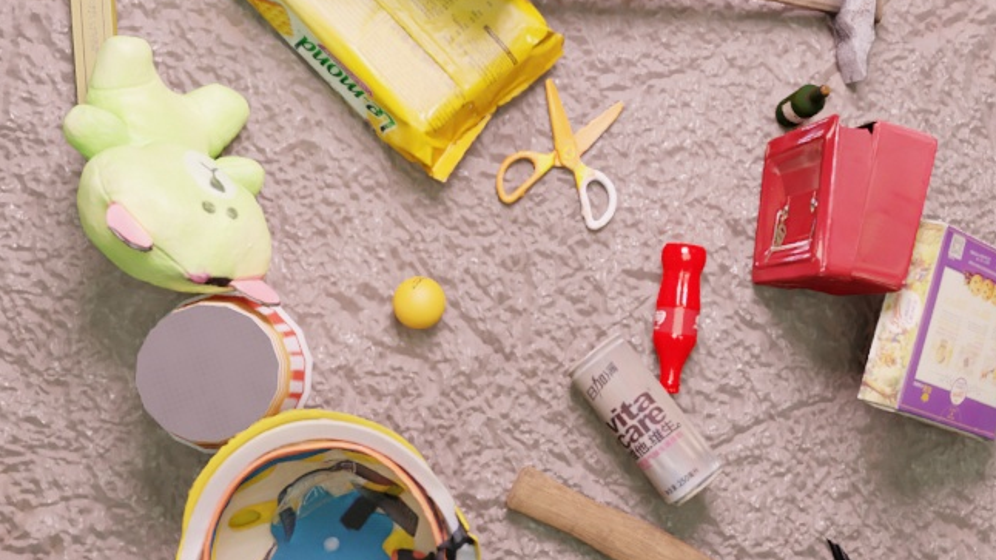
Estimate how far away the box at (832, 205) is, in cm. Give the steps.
Edge pixels: (758, 201), (925, 201)
Physical size ≈ 12.9 cm
Size in the image = 925 − 758 = 167 px
Focal length ≈ 1410 px
Distance from the camera = focal length × physical size ÷ size in the image = 1410 × 12.9 ÷ 167 = 108.9 cm
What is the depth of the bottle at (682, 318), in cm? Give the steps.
Edge pixels: (685, 242), (667, 392)
Physical size ≈ 12.0 cm
Size in the image = √((685 − 667)² + (392 − 242)²) = 151 px
Distance from the camera = focal length × physical size ÷ size in the image = 1410 × 12.0 ÷ 151 = 112.1 cm
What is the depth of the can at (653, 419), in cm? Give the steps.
Edge pixels: (591, 350), (702, 490)
Physical size ≈ 13.9 cm
Size in the image = √((702 − 591)² + (490 − 350)²) = 179 px
Distance from the camera = focal length × physical size ÷ size in the image = 1410 × 13.9 ÷ 179 = 109.5 cm
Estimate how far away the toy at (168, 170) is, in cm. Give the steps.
Edge pixels: (145, 40), (145, 282)
Physical size ≈ 17.2 cm
Size in the image = 282 − 40 = 242 px
Distance from the camera = focal length × physical size ÷ size in the image = 1410 × 17.2 ÷ 242 = 100.2 cm
